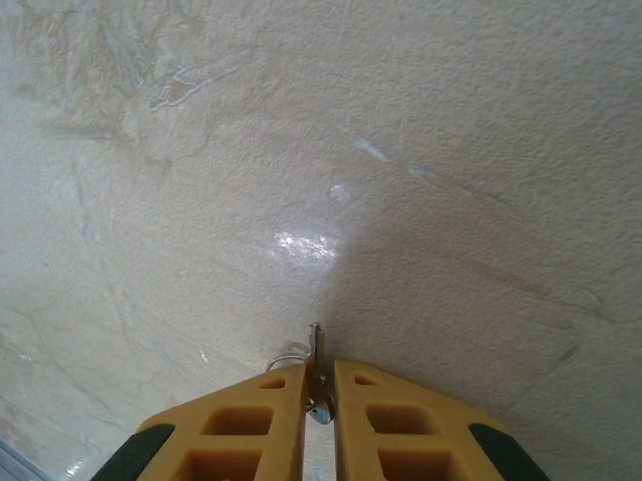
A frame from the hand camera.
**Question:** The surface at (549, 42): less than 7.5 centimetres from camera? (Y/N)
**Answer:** Y

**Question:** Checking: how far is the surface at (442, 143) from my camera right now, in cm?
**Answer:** 6.3 centimetres

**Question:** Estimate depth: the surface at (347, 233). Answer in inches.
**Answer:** 3.1 inches

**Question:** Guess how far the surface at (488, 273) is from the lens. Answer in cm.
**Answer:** 6.7 centimetres

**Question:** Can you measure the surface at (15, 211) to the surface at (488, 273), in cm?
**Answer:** 15.6 centimetres

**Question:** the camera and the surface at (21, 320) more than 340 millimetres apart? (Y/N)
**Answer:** N

